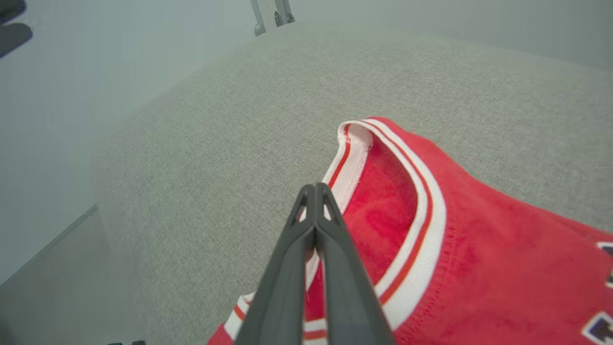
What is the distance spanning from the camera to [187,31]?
674 mm

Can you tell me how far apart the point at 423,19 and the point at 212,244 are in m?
0.68

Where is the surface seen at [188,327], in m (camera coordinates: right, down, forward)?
(-0.082, 0.108, 0.160)

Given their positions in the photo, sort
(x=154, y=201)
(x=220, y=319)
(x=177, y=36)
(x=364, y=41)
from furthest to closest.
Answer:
(x=177, y=36), (x=364, y=41), (x=154, y=201), (x=220, y=319)

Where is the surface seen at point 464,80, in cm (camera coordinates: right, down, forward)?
(15.9, -9.2, 23.2)

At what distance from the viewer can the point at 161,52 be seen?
0.65m

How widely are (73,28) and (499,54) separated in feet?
2.66

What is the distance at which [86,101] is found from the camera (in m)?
0.58

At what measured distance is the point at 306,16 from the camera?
0.79 metres

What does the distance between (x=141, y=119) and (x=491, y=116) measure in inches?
16.88

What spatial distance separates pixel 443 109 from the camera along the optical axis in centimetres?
21.1

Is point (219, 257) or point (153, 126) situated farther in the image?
point (153, 126)

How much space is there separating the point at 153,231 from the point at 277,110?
17.5 cm

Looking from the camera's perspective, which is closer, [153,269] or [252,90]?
[153,269]

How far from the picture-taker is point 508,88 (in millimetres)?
213

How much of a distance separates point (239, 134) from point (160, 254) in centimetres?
13.8

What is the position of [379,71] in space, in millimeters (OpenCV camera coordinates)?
(85, -117, 272)

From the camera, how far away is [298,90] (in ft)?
0.93

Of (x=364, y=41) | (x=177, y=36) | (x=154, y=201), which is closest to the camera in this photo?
(x=154, y=201)

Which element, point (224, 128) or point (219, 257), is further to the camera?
point (224, 128)

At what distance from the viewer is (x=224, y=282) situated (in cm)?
17.0

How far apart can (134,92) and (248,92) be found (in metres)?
0.54

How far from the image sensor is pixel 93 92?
582mm
